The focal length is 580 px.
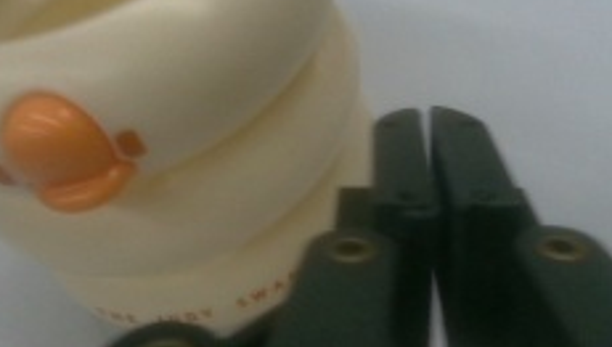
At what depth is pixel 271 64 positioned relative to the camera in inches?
4.39

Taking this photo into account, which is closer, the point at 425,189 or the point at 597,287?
the point at 597,287

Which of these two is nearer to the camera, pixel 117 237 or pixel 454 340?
pixel 454 340

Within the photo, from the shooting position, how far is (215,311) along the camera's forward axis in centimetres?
14.3

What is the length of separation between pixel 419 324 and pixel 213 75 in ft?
0.18

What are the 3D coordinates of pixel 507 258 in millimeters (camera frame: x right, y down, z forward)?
(26, 11, 72)

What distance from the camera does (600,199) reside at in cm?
16.7

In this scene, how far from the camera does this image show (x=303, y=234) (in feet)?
0.47

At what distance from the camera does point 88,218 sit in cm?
12.4

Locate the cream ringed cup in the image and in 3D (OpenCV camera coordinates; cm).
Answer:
[125,64], at (-2.9, -1.8, 9.7)

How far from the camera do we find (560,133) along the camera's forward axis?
0.18 metres

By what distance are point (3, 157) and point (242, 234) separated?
54mm

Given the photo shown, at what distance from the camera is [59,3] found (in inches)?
6.18

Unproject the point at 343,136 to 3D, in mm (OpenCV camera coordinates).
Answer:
(10, -9, 144)

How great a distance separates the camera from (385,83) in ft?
0.71

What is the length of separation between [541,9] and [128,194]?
0.593ft

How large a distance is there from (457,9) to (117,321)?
0.17 m

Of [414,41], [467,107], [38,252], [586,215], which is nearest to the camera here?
[38,252]
